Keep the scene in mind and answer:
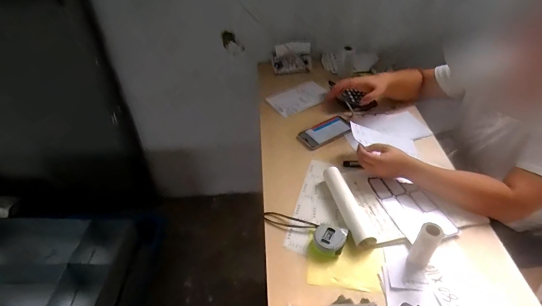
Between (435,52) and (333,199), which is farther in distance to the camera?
(435,52)

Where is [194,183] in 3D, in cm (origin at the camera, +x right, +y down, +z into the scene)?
(-37.5, 14.8, 167.9)

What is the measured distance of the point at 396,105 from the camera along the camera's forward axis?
3.566ft

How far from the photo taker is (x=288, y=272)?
2.183 feet

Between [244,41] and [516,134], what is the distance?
0.900m

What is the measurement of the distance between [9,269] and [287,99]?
41.16 inches

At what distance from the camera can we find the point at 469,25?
118.1cm

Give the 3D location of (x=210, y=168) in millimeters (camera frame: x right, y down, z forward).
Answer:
(-294, 76, 1670)

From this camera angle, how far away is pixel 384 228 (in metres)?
0.740

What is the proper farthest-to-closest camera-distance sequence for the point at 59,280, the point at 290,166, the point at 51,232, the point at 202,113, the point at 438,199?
the point at 202,113 > the point at 51,232 > the point at 59,280 > the point at 290,166 > the point at 438,199

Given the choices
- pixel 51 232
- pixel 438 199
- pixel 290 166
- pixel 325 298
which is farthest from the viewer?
pixel 51 232

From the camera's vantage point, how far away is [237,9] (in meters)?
1.106

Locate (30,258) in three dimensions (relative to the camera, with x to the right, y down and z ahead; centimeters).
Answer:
(-86.2, 37.6, 123.2)

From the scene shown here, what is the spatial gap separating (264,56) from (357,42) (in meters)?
0.343

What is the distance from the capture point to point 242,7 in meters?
1.104

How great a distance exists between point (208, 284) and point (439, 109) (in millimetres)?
1080

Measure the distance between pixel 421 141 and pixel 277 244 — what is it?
50.9 cm

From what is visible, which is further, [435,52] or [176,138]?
[176,138]

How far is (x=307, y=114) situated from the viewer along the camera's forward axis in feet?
3.282

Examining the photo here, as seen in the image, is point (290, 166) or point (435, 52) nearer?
point (290, 166)

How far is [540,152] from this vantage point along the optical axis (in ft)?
3.229

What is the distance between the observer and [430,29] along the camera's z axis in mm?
1229

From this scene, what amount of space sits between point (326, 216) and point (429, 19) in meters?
0.875
